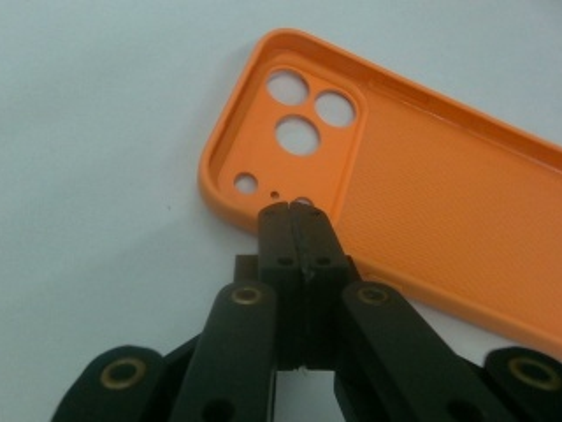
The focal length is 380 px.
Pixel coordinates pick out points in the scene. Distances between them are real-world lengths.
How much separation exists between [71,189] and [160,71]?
0.06 metres

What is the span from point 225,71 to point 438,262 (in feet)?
0.34

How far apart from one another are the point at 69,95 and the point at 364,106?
10.7cm

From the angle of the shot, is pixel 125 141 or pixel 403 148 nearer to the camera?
pixel 125 141

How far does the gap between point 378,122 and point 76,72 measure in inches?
4.40

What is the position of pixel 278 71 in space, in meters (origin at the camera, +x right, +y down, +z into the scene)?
(-0.001, -0.054, 0.148)

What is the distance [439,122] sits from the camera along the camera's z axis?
15.6cm

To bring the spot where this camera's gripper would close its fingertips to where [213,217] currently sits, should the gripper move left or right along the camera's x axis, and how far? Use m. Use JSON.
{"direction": "left", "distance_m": 0.022}

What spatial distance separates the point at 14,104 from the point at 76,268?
0.06 meters

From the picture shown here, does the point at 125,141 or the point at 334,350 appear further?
the point at 125,141

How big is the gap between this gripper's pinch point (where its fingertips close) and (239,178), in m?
0.03

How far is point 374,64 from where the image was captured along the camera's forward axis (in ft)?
0.50

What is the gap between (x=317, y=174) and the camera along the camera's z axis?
0.13 m

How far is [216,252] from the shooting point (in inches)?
4.57

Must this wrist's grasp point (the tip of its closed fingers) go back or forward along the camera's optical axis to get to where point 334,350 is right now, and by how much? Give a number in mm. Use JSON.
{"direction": "back", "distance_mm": 48}

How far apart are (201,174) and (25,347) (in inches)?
2.65

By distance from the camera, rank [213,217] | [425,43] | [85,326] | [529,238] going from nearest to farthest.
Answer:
[85,326] < [213,217] < [529,238] < [425,43]

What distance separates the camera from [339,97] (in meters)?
0.15

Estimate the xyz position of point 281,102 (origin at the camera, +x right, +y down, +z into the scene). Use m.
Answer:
(0.000, -0.041, 0.144)

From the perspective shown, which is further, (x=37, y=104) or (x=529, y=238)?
(x=529, y=238)

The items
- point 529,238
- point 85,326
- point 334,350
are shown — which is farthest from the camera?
point 529,238

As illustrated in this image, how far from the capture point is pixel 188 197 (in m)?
0.12

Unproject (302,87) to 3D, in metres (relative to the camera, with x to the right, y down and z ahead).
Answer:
(0.008, -0.048, 0.149)

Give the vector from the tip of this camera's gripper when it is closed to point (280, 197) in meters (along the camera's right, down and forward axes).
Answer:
(-0.001, -0.012, 0.009)

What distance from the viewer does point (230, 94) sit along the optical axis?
0.433ft

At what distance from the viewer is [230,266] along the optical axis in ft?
0.38

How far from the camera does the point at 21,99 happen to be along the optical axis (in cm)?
12.0
